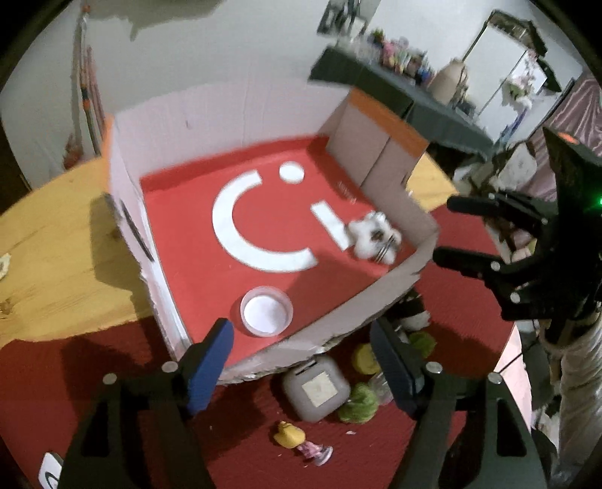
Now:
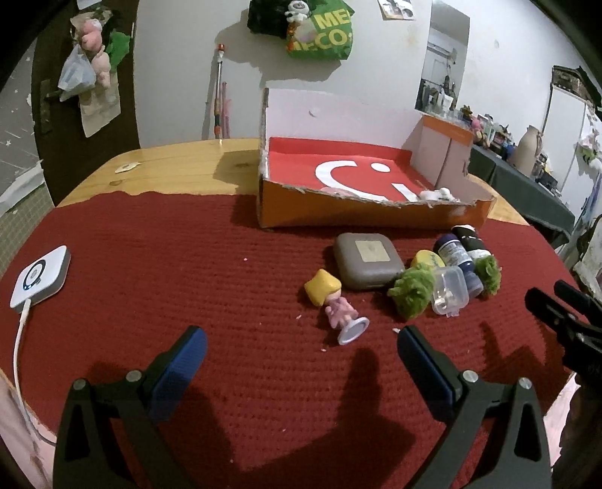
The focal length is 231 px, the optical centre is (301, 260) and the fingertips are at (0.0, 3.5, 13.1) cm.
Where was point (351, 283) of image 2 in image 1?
[309, 421]
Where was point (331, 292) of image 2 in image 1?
[299, 444]
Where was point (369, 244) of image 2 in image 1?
[316, 383]
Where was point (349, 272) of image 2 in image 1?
[306, 418]
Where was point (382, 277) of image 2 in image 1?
[333, 406]
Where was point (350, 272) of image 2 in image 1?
[307, 418]
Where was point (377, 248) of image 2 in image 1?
[323, 384]
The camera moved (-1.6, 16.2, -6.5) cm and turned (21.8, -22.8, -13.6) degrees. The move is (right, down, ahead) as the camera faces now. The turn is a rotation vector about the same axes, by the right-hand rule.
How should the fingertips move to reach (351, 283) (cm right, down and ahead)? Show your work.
Match in image 1: (309, 421)
Lens distortion: too large to triangulate
Estimated depth ≈ 15.3 cm
Right of the camera = (x - centre x) × depth / focal length = (351 - 301) × 15.3 / 231 = 3.3 cm
Down from the camera = (y - centre y) × depth / focal length = (283 - 260) × 15.3 / 231 = 1.5 cm
Offset = (right, down, depth) - fingertips = (3.3, 1.5, 15.3) - (0.0, 3.5, 13.1) = (3.3, -2.0, 2.2) cm
Is that point where the fingertips would close? no
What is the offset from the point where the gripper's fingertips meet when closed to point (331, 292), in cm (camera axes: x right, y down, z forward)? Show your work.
Match in image 1: (299, 444)
Lens distortion: too large to triangulate
Estimated depth ≈ 13.9 cm
Right of the camera = (x - centre x) × depth / focal length = (331 - 301) × 13.9 / 231 = 1.8 cm
Down from the camera = (y - centre y) × depth / focal length = (292 - 260) × 13.9 / 231 = 1.9 cm
Offset = (right, down, depth) - fingertips = (1.8, 1.9, 13.9) - (0.0, 3.5, 13.1) = (1.8, -1.6, 0.8) cm
Is that point where the fingertips would close? maybe
